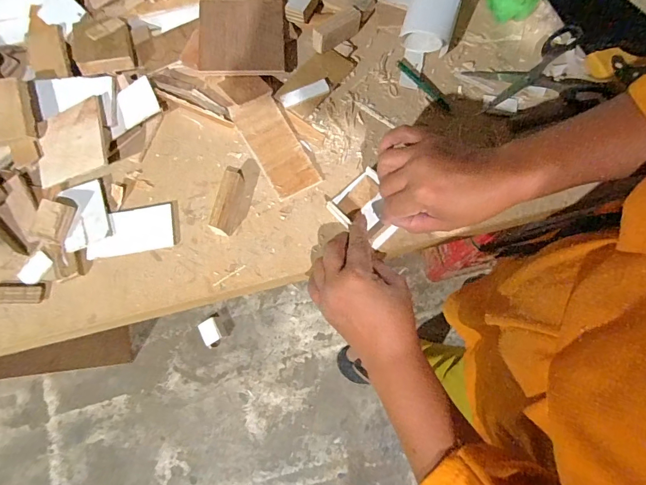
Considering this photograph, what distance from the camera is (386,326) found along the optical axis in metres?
0.335

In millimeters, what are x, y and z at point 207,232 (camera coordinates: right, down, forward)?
(-131, -12, 436)

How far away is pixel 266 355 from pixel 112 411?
51.3 centimetres

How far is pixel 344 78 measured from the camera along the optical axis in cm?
46.4

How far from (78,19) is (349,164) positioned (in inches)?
14.77

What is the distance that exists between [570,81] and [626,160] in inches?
6.99

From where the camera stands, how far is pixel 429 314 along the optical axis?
119.1 centimetres

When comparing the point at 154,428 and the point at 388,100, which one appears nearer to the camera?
the point at 388,100

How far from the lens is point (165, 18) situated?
491 mm

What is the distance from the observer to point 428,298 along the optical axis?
1.197 m

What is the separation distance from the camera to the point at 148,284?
0.428 meters

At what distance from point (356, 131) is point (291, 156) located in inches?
3.21

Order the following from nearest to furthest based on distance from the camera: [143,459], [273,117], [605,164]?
1. [605,164]
2. [273,117]
3. [143,459]

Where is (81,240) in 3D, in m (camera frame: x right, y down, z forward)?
(-0.272, -0.002, 0.432)

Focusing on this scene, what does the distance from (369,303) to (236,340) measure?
3.177 feet

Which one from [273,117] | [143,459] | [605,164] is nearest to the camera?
[605,164]

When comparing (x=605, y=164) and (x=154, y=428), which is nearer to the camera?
(x=605, y=164)

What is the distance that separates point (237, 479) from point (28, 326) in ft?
3.079

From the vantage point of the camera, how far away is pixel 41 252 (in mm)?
443

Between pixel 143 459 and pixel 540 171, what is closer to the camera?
pixel 540 171

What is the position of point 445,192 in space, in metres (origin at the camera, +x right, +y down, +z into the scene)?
(0.103, -0.042, 0.323)

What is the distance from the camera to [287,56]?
1.550ft

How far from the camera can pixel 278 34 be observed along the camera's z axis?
1.548 ft
